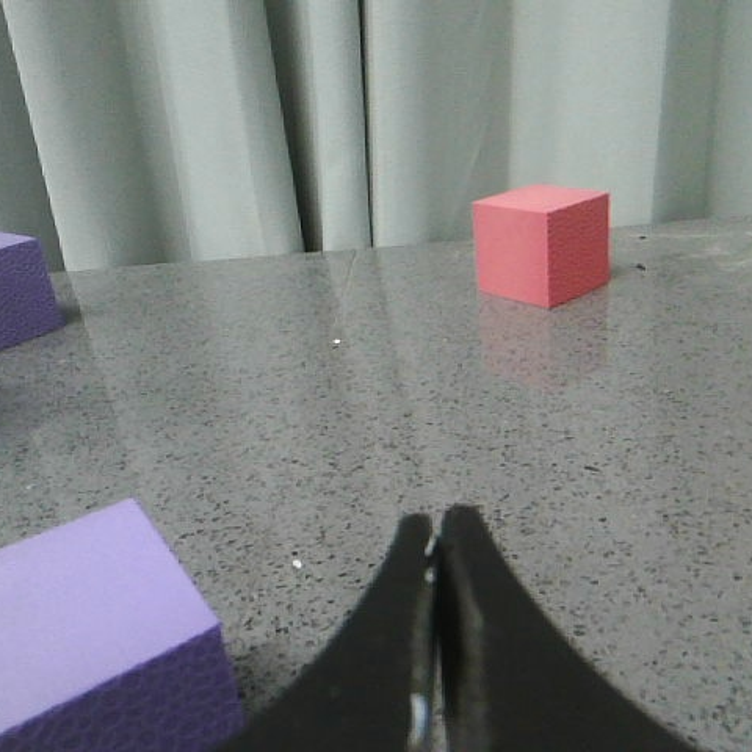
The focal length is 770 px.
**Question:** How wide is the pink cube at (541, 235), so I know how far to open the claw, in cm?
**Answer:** 8.3 centimeters

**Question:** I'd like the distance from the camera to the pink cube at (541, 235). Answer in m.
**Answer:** 0.452 meters

